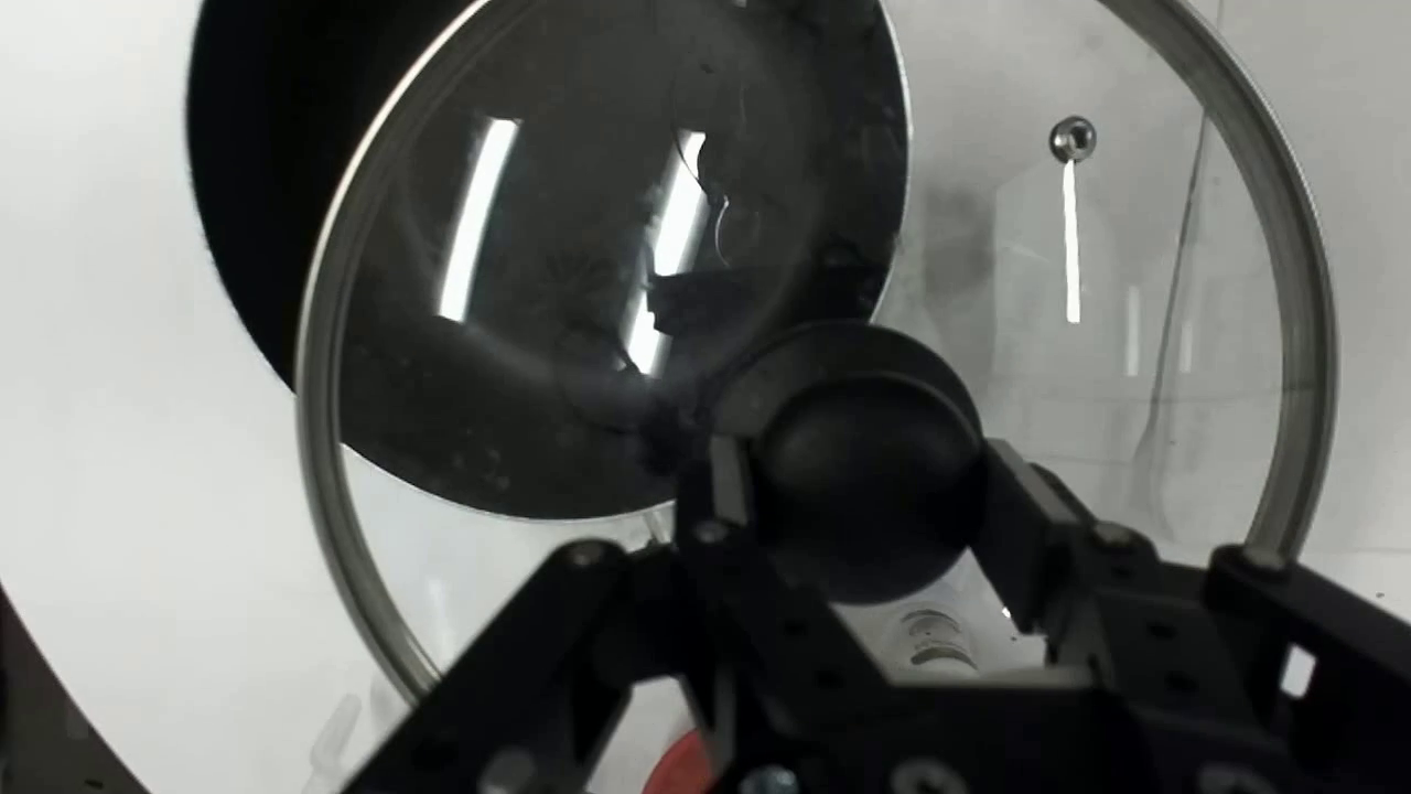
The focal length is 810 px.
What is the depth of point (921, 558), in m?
0.157
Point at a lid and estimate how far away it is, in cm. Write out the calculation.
Pixel: (664, 178)
Edge pixels: (298, 373), (1311, 207)
Span in the image = sqrt((1311 - 298)^2 + (373 - 207)^2) = 1027 px
Physical span: about 24.7 cm
Distance = focal length * physical span / span in the image = 810 * 24.7 / 1027 = 19.5 cm
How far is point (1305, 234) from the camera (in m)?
0.192
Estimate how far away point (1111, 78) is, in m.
0.340
